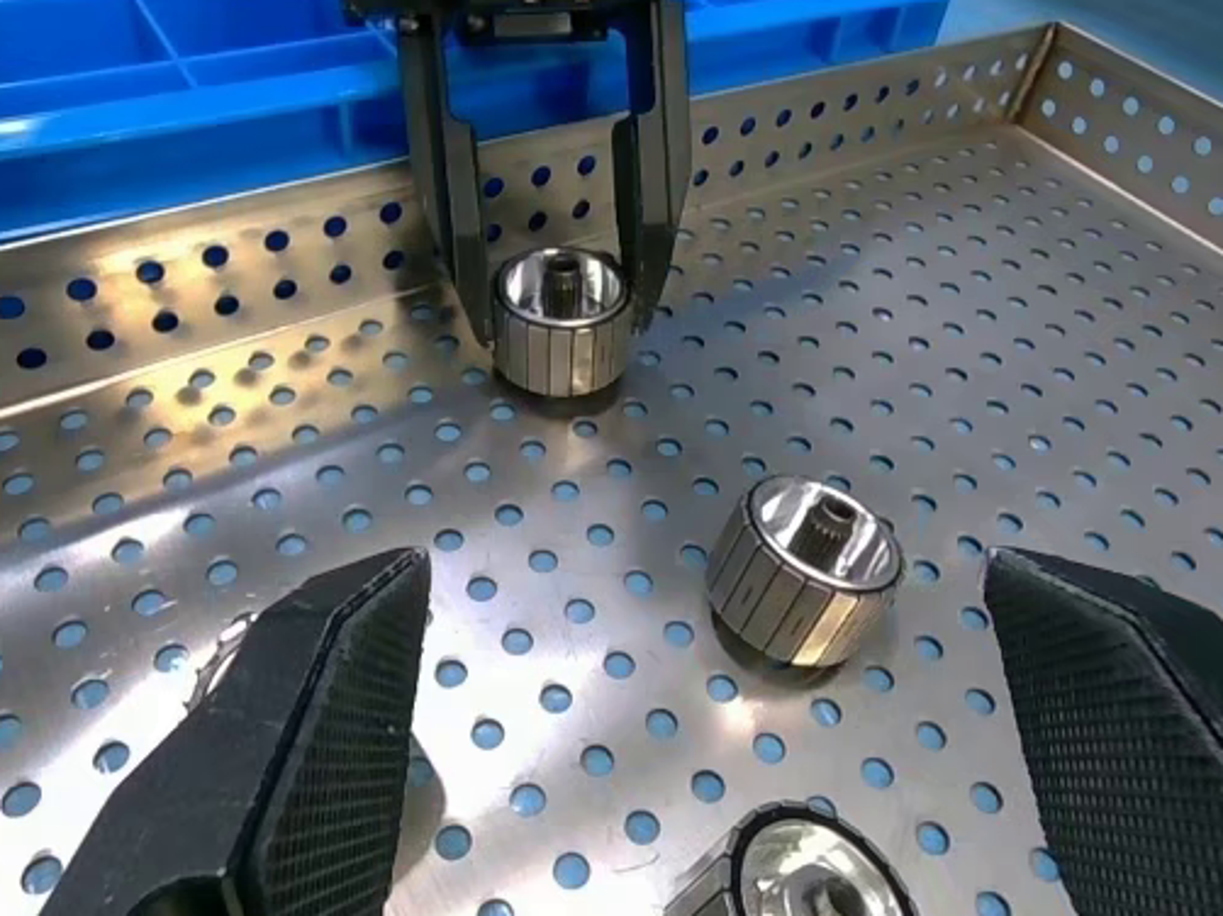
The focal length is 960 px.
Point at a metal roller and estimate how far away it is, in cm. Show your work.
Pixel: (805, 566)
Edges: (725, 534), (884, 613)
Apparent size = √((884 − 725)² + (613 − 534)²) = 178 px
Physical size ≈ 3.5 cm
Distance from the camera = focal length × physical size ÷ apparent size = 960 × 3.5 ÷ 178 = 18.9 cm
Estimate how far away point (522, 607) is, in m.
0.20
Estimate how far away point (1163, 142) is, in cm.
34.0
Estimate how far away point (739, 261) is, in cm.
29.5
